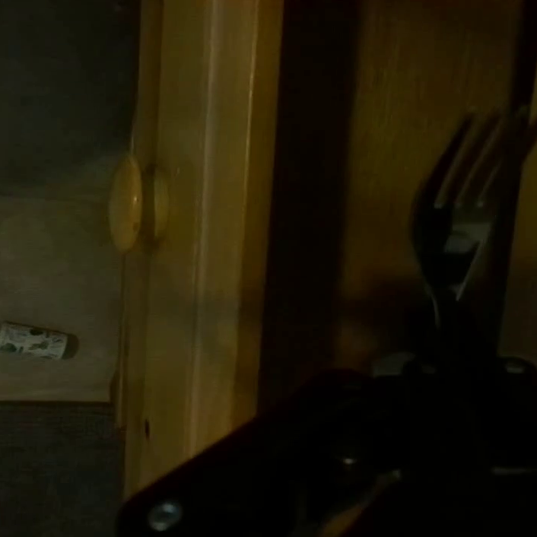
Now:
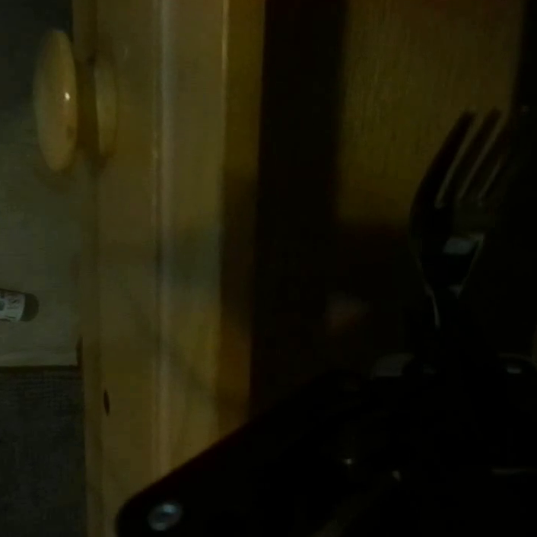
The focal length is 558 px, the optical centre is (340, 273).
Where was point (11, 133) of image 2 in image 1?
[64, 190]
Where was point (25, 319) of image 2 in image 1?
[66, 357]
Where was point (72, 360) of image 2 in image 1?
[105, 397]
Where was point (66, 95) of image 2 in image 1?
[134, 198]
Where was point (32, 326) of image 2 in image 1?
[71, 364]
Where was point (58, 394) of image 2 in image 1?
[90, 428]
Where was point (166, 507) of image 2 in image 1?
on the gripper
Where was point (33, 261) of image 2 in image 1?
[76, 304]
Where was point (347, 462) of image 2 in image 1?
on the gripper
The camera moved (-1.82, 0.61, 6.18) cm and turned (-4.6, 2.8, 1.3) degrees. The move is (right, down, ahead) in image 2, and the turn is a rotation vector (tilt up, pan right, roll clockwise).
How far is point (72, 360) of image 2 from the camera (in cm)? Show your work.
In image 1: (105, 397)
Lens distortion: small
Without the rotation = (105, 397) rotated by (4.6, -2.8, -1.3) degrees = (78, 359)
Disparity in x = 78 − 72 = 6 px, too small to triangulate
Depth ≈ 87.1 cm
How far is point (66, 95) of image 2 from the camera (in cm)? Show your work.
In image 1: (134, 198)
Lens distortion: small
Without the rotation = (134, 198) rotated by (4.6, -2.8, -1.3) degrees = (97, 155)
Disparity in y = 155 − 95 = 60 px
Pixels from centre = 155 − 273 = -118 px
Depth = (focal length × move down − pixels from centre × move ahead) / disparity = (558 × 0.61 − (-118) × 6.18) / 60 = (340.38 − (-729.24)) / 60 = 1069.62 / 60 = 17.8 cm
